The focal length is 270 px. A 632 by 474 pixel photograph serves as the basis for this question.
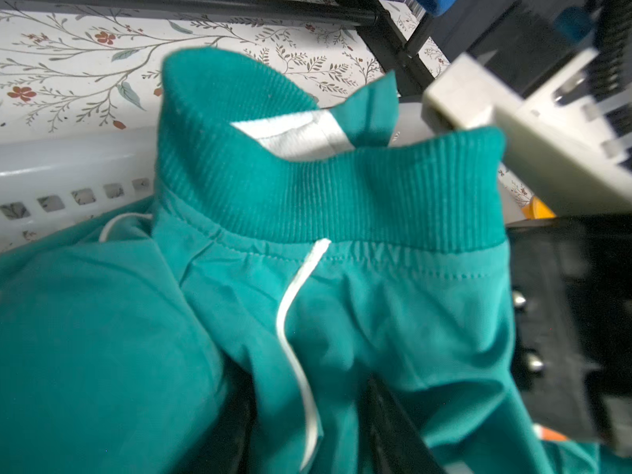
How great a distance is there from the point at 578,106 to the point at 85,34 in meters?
0.358

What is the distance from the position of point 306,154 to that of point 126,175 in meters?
0.080

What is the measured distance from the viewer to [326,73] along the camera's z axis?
36.1cm

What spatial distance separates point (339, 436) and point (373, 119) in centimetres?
10.1

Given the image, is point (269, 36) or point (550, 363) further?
point (269, 36)

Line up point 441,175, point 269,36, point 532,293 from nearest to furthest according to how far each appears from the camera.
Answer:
point 441,175
point 532,293
point 269,36

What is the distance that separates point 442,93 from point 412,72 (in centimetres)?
36.0

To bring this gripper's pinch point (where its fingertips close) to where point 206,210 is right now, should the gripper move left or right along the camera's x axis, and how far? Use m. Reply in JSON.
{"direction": "left", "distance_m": 0.032}

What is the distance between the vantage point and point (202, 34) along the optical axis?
29.4 cm

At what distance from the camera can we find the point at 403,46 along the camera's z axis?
39.9cm

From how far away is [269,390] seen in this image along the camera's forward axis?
3.01 inches

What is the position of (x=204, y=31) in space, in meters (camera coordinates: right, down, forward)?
(-0.125, -0.216, 0.297)

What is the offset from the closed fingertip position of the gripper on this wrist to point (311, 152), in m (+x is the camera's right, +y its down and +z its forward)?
(-0.001, -0.079, 0.001)

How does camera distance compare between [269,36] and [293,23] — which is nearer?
[269,36]

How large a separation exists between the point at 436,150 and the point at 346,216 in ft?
0.094

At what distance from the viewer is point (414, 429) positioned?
69mm

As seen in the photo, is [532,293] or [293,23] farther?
[293,23]

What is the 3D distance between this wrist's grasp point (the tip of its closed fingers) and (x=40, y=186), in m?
0.123

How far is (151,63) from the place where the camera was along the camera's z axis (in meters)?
0.254

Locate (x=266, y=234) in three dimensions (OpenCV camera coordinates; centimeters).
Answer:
(-1.5, -0.1, 8.3)

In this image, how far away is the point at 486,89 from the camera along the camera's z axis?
0.097m

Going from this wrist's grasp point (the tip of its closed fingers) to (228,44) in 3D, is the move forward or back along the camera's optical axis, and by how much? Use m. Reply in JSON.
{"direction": "forward", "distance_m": 0.210}

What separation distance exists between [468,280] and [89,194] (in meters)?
0.155

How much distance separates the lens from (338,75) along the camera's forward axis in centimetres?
36.9

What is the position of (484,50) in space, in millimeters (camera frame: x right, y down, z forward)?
(63, -65, 100)

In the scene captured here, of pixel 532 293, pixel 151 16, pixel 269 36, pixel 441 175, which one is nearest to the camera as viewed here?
pixel 441 175

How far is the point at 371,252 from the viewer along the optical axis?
80 mm
